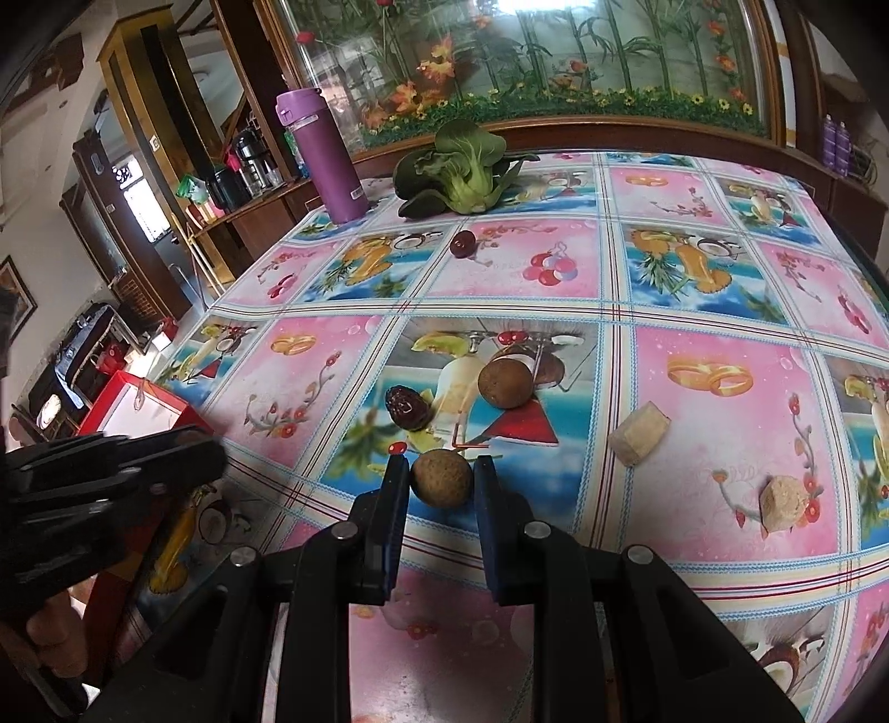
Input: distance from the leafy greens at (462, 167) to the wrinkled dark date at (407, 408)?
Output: ~26 centimetres
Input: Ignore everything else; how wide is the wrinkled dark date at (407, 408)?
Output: ~2 centimetres
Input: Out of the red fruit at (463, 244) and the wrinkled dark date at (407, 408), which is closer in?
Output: the wrinkled dark date
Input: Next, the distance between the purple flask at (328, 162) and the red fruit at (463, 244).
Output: ~28 centimetres
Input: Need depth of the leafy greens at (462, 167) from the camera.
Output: ~29 centimetres
